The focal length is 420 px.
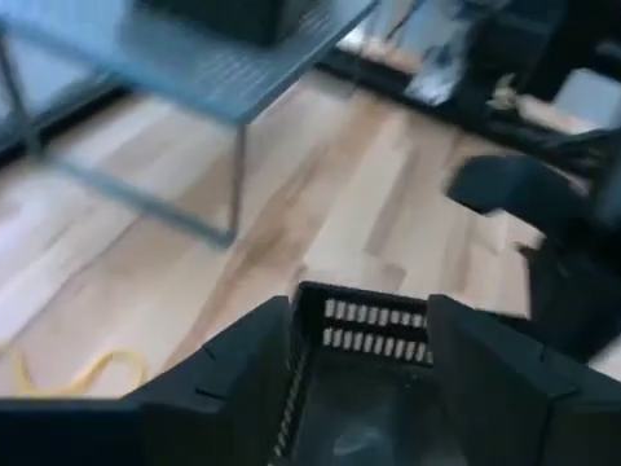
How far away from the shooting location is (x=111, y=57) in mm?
276

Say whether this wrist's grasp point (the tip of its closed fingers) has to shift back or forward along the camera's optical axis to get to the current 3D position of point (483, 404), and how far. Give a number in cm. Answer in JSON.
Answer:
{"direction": "back", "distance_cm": 3.2}

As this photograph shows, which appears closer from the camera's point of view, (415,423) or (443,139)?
(415,423)

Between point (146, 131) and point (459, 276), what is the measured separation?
0.349 m

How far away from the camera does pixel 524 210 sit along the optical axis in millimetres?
190

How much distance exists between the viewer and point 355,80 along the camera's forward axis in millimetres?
581

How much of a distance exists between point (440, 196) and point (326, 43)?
0.204m

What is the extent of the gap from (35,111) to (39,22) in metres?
0.146

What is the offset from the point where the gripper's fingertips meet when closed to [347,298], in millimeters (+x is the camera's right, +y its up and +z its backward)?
(11, -23, -169)

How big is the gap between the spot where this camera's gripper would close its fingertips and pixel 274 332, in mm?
33

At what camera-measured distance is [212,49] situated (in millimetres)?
309

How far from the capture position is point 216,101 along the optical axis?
265mm

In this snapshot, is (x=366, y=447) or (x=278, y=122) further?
(x=278, y=122)

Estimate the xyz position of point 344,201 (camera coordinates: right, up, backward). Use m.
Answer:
(0.035, 0.032, -0.426)

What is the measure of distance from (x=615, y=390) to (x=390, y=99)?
56.0 centimetres

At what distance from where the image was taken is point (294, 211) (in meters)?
0.404

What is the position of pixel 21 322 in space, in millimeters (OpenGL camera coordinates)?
(-197, -61, -288)

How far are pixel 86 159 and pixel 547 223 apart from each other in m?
0.391

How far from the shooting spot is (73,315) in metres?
0.298

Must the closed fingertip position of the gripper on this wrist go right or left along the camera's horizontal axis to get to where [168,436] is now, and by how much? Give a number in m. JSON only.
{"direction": "left", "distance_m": 0.027}

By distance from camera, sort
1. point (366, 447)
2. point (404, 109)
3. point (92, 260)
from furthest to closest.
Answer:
point (404, 109) > point (92, 260) > point (366, 447)

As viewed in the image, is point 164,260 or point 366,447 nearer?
point 366,447

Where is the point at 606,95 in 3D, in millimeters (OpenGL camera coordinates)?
(546, 254, -752)

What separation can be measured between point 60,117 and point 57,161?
0.051 m

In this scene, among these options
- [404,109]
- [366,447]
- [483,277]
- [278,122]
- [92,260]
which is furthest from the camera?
[404,109]

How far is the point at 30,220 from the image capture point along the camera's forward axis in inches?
13.62

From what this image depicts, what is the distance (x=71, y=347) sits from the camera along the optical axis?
28.3 centimetres
